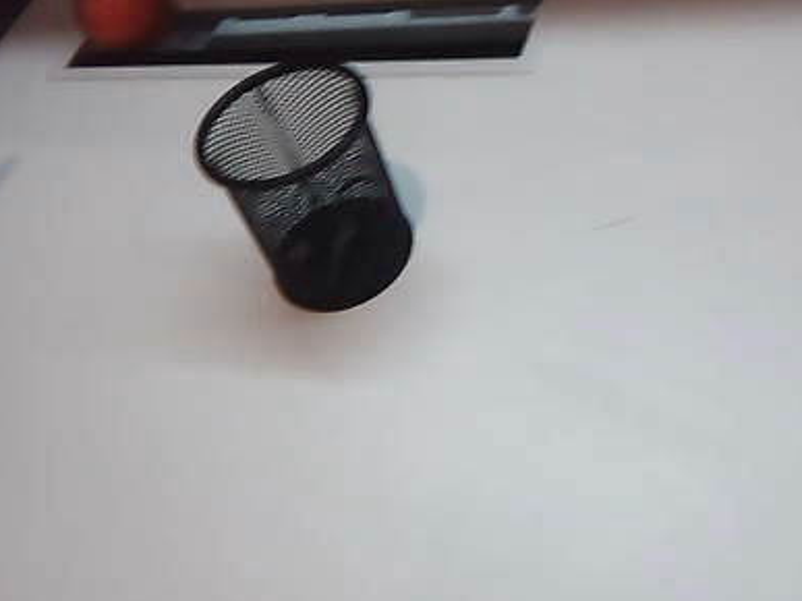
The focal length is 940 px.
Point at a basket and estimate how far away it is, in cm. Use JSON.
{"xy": [309, 181], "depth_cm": 44.4}
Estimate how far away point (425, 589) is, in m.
0.41
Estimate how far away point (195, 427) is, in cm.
49.2
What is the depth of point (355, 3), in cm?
68.8
